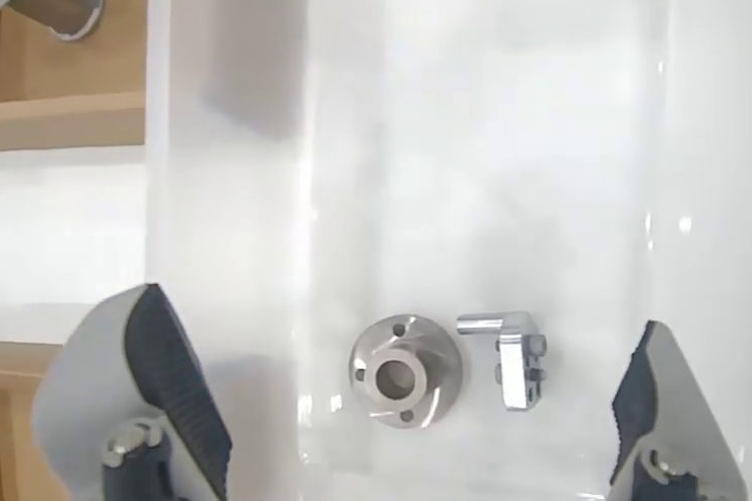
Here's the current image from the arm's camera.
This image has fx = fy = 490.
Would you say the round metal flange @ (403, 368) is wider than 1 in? Yes
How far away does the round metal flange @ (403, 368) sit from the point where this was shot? Around 8.6 in
